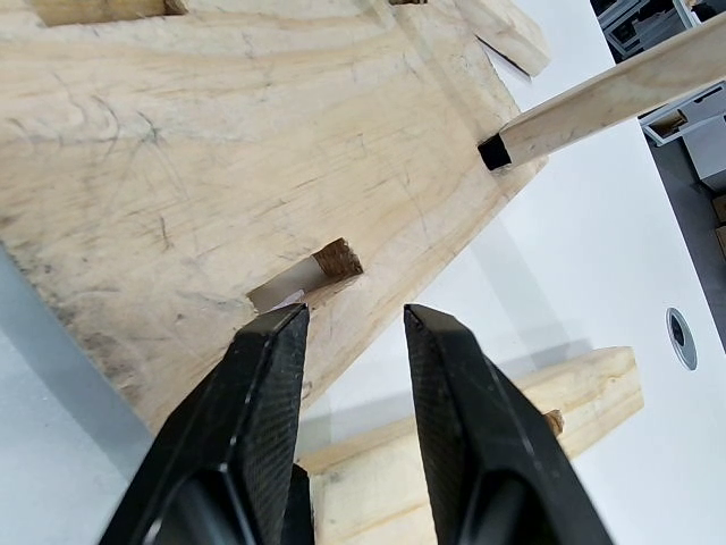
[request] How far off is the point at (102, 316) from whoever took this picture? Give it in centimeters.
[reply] 8.4 centimeters
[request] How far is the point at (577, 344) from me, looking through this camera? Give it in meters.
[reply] 0.230 meters
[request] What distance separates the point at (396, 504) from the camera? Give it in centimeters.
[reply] 11.0 centimeters
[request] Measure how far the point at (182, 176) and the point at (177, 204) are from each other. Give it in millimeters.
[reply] 9 millimeters
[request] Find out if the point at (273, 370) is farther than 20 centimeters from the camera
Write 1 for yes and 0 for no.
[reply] 0
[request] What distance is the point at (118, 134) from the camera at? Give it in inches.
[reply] 3.7 inches
